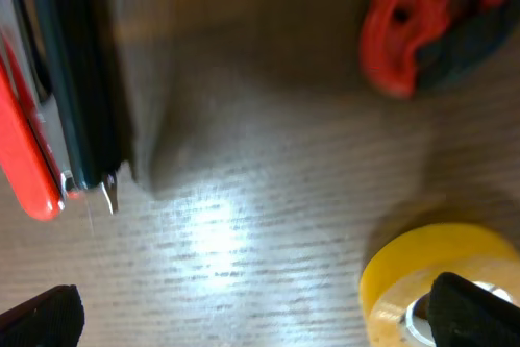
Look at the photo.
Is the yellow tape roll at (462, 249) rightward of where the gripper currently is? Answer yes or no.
Yes
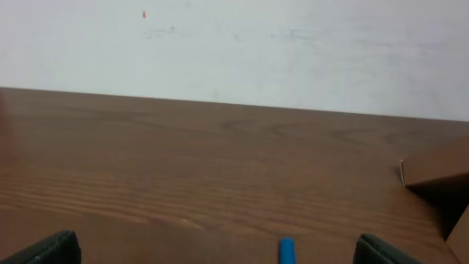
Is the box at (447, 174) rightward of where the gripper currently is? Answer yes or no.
Yes
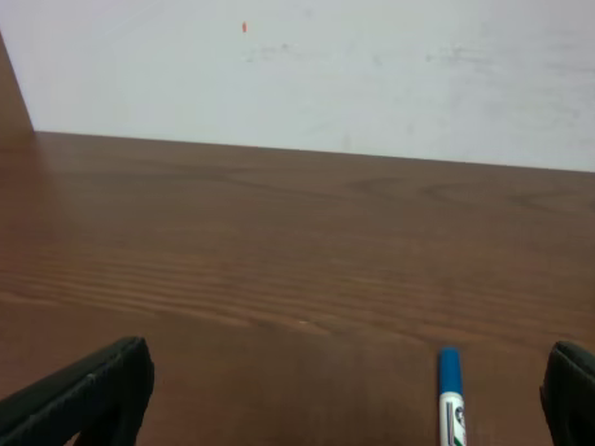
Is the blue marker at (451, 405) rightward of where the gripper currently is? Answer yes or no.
Yes
